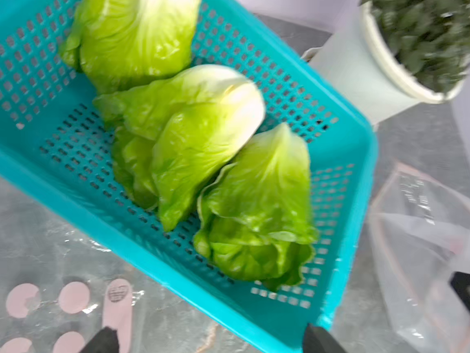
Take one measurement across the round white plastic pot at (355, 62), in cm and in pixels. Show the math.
Real size ≈ 13.1 cm
Opposite edges: (335, 33), (418, 103)
Apparent size = √((418 - 335)² + (103 - 33)²) = 109 px
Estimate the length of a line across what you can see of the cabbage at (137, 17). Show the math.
Real size ≈ 10.4 cm
Opposite edges: (77, 8), (195, 27)
Apparent size = √((195 - 77)² + (27 - 8)²) = 120 px
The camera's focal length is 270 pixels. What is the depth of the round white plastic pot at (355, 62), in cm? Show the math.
Distance = focal length · real size / apparent size = 270 · 13.1 / 109 = 32.4 cm
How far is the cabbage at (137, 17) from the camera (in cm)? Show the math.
Distance = focal length · real size / apparent size = 270 · 10.4 / 120 = 23.4 cm
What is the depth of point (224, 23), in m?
0.298
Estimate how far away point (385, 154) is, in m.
0.480
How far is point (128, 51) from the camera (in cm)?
25.4
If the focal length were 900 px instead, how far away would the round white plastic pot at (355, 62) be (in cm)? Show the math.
Distance = focal length · real size / apparent size = 900 · 13.1 / 109 = 108.2 cm
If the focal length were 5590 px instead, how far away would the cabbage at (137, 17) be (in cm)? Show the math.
Distance = focal length · real size / apparent size = 5590 · 10.4 / 120 = 484.5 cm
